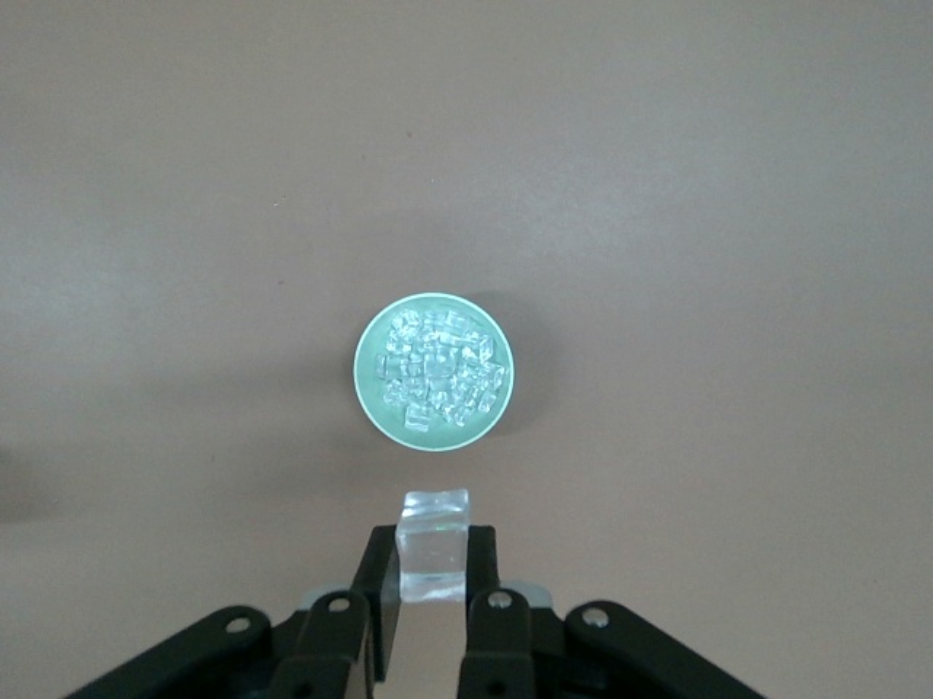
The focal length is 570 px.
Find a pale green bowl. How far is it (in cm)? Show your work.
Position in the image: (445, 437)
Edge pixels: (353, 372), (513, 372)
Size in pixels = 513 - 353 = 160 px
Physical size ~ 13.6 cm
Depth = focal length * physical size / size in pixels = 570 * 13.6 / 160 = 48.5 cm
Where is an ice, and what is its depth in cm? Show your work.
Position in the image: (432, 532)
Edge pixels: (397, 546), (467, 546)
Size in pixels = 467 - 397 = 70 px
Physical size ~ 1.8 cm
Depth = focal length * physical size / size in pixels = 570 * 1.8 / 70 = 14.7 cm
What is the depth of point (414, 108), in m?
0.494
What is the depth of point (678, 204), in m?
0.496
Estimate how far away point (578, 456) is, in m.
0.530
